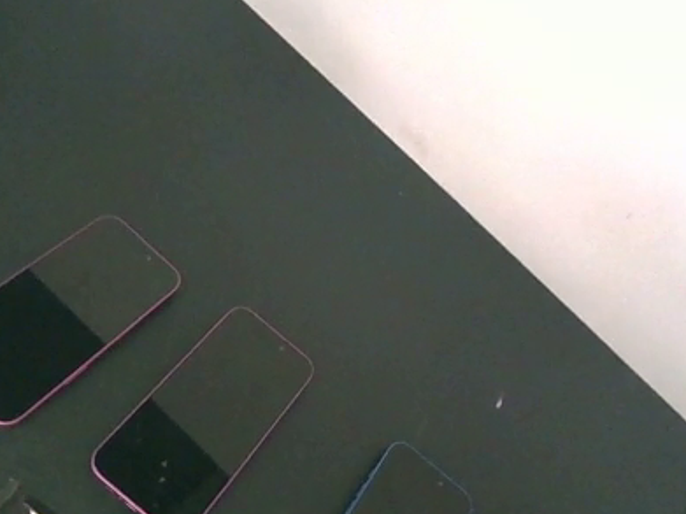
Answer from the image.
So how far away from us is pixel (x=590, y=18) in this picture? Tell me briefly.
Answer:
Roughly 48.5 cm from the viewpoint.
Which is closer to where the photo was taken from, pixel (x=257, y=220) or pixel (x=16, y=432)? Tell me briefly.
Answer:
Closer: pixel (x=16, y=432)
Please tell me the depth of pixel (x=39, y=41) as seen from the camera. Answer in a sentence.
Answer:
Its depth is about 52.3 cm.
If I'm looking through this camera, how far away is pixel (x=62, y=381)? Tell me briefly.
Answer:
39.4 cm.
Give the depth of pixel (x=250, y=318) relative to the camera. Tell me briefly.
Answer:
About 46.6 cm from the camera.
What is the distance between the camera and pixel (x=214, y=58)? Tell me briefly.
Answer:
59.5 cm, roughly.
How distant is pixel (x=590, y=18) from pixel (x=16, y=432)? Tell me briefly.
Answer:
Best guess: 45.4 cm.
